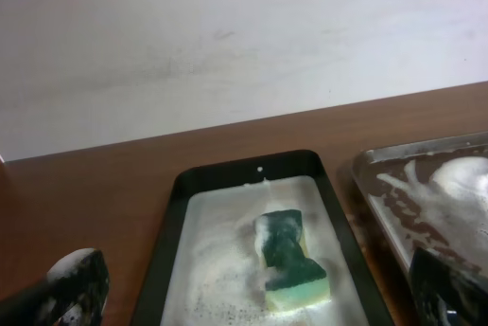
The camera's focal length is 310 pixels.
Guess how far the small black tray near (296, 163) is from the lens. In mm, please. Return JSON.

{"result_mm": 412}

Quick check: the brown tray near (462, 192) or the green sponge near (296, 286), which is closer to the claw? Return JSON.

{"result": "green sponge"}

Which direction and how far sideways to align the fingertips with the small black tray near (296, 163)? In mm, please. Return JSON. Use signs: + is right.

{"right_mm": 48}

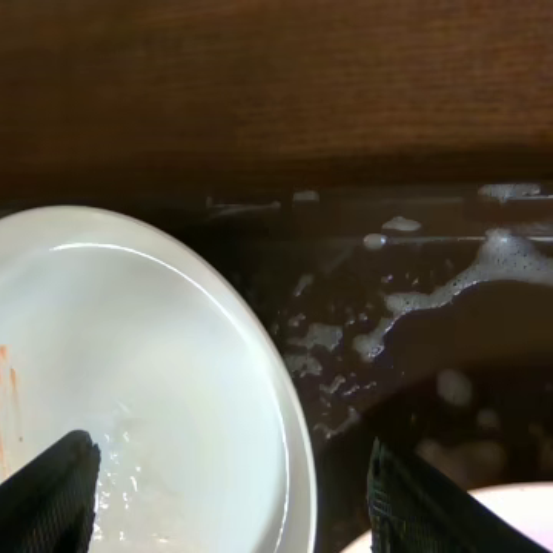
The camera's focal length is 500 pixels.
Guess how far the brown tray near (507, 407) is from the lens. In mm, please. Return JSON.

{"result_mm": 148}

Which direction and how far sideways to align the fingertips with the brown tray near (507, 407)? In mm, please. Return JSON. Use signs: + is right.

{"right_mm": 83}

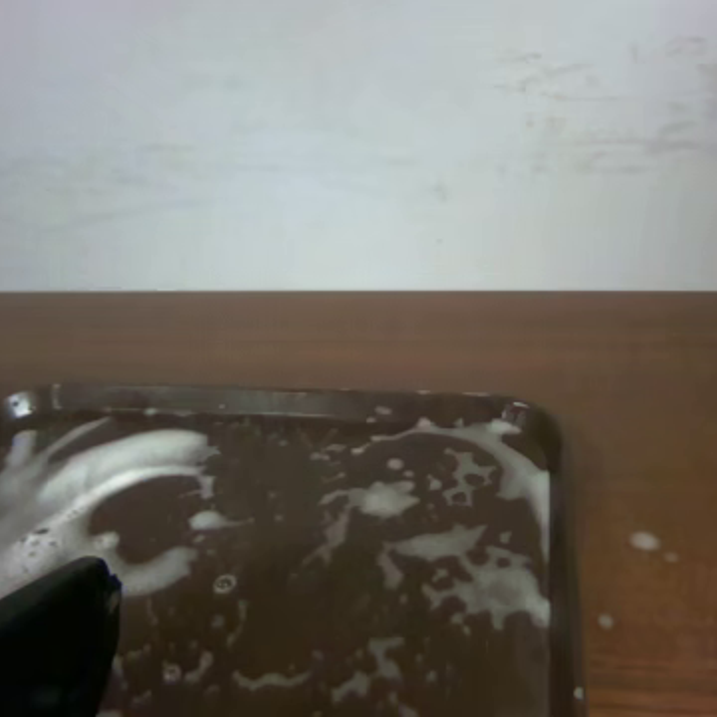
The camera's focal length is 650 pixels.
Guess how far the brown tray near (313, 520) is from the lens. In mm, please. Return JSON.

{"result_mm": 354}

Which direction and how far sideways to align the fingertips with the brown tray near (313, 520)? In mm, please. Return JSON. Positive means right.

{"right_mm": -62}

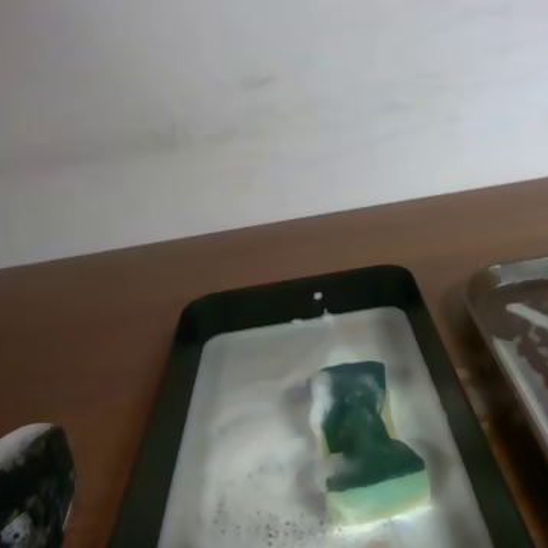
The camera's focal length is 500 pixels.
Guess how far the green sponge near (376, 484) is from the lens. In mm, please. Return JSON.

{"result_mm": 246}

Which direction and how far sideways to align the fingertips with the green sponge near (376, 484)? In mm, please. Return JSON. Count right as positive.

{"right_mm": 29}

